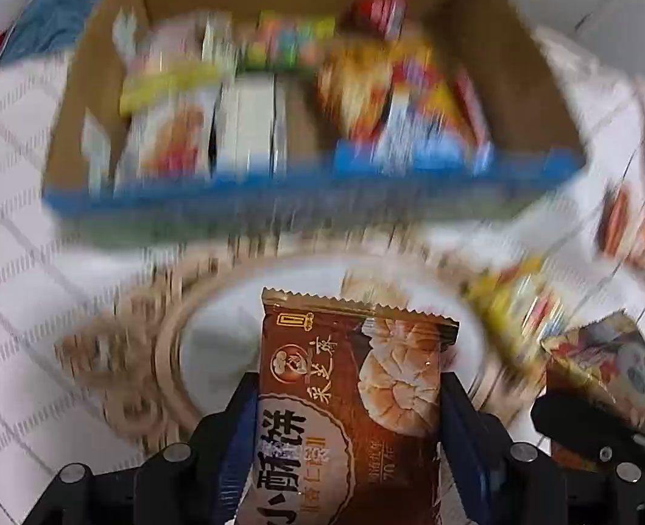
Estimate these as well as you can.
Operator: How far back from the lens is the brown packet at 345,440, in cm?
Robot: 9.6 centimetres
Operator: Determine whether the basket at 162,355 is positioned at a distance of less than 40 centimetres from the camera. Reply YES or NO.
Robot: YES
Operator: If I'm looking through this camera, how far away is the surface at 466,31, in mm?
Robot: 280 millimetres
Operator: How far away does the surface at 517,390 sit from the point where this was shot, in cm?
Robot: 25.2 centimetres
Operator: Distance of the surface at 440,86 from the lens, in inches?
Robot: 10.9 inches
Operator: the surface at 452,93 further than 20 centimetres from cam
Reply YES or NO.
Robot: YES
